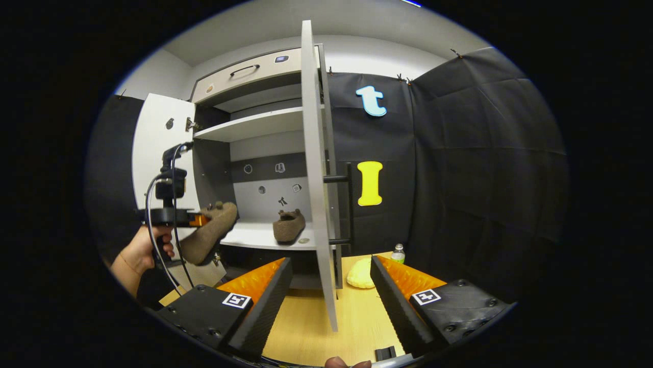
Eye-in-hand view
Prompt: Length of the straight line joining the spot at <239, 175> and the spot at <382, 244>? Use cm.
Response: 112.5

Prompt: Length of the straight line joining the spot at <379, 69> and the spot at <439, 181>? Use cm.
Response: 110.2

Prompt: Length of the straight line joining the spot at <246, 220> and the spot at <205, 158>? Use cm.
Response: 39.4

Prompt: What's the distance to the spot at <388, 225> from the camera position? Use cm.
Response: 113.6

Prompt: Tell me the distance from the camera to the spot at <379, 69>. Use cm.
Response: 95.6

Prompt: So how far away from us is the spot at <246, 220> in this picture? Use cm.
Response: 73.1

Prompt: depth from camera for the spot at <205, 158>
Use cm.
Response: 51.4

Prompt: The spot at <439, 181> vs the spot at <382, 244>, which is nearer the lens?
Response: spot at <439, 181>

